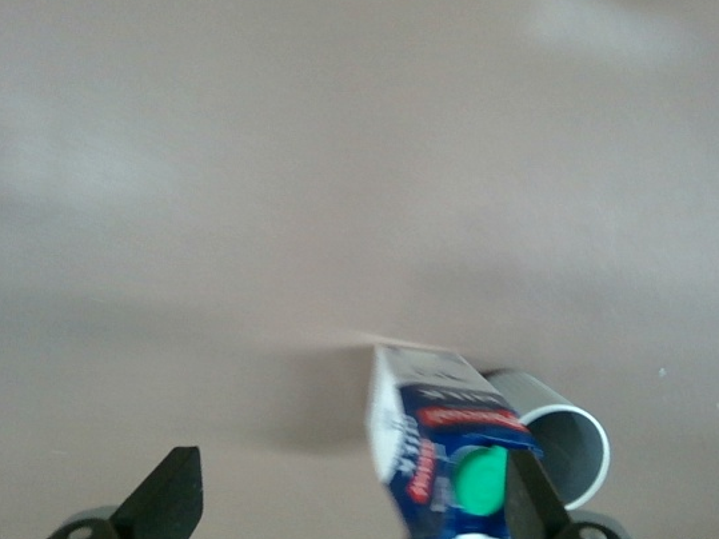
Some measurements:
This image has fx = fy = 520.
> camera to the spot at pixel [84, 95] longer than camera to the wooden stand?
This photo doesn't show any wooden stand.
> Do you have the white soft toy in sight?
nope
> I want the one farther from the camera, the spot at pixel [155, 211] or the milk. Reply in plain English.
The more distant is the spot at pixel [155, 211].
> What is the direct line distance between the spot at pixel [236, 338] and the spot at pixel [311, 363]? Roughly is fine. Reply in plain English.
~65 mm
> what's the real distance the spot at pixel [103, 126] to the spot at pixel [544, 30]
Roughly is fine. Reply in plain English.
They're about 360 mm apart.
